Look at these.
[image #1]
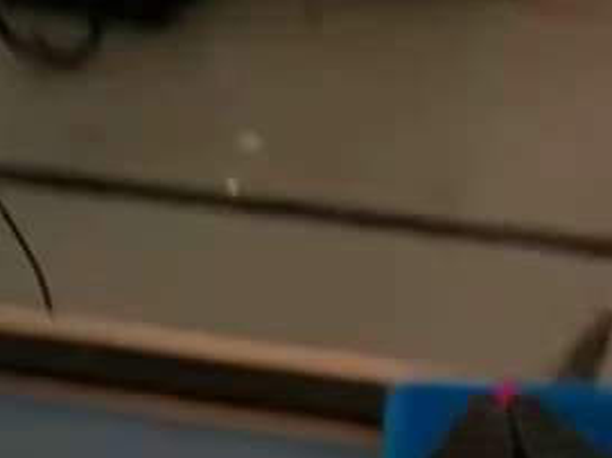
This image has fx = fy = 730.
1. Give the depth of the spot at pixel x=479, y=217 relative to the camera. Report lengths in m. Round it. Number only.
1.7
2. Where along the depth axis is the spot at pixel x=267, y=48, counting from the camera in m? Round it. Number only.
2.2
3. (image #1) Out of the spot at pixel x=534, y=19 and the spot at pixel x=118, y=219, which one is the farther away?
spot at pixel x=534, y=19
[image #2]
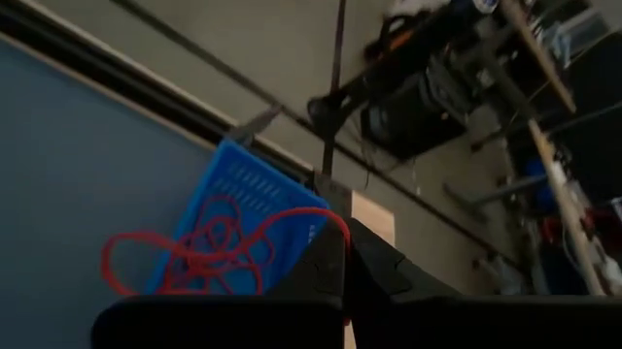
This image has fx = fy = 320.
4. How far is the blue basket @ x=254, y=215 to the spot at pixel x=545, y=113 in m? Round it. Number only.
3.7
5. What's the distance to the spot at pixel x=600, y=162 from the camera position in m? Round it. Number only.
3.2
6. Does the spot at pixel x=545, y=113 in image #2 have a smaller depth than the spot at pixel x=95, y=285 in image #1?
No
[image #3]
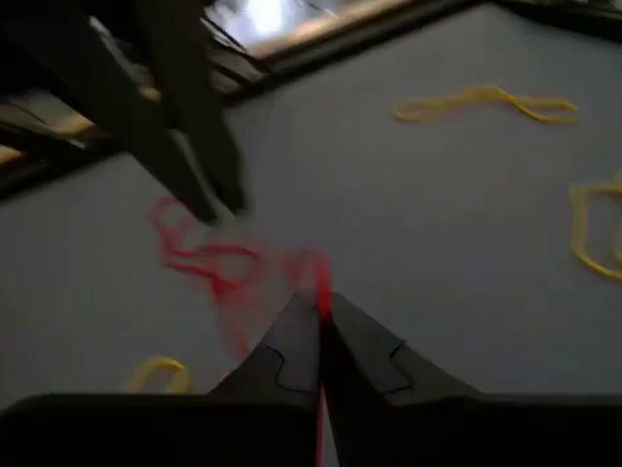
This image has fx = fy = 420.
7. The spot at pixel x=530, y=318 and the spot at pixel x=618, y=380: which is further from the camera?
spot at pixel x=530, y=318
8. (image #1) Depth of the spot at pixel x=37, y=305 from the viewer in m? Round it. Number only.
1.5
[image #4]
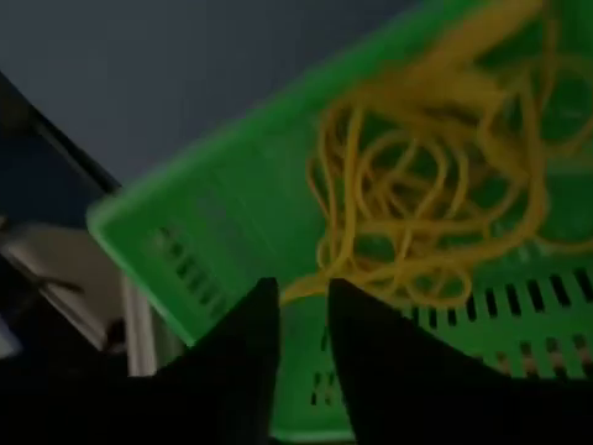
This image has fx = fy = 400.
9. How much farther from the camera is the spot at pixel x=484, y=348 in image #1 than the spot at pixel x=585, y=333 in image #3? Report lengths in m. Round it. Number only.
1.2
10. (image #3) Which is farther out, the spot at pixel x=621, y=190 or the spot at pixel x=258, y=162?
spot at pixel x=258, y=162
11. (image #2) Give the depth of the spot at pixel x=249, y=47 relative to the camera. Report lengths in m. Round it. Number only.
1.7
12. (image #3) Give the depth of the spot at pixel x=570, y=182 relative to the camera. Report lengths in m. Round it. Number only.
0.3
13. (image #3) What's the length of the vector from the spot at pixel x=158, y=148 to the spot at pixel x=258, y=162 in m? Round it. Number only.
0.3
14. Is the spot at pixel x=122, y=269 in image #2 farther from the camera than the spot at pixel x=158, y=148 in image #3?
Yes
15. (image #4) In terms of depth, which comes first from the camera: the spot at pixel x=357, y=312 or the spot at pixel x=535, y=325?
spot at pixel x=357, y=312
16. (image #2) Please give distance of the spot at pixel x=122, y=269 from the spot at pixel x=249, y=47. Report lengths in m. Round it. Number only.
1.7
